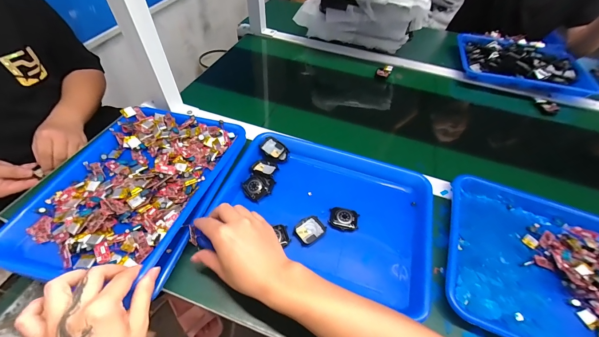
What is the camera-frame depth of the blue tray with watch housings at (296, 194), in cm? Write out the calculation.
Edge pixels: (208, 209), (430, 309)
Physical size across the view: about 40.8 cm
Apparent size = sqrt((430 - 208)^2 + (309 - 209)^2) = 243 px
Focal length: about 260 px
Depth = focal length * physical size / apparent size = 260 * 40.8 / 243 = 43.7 cm
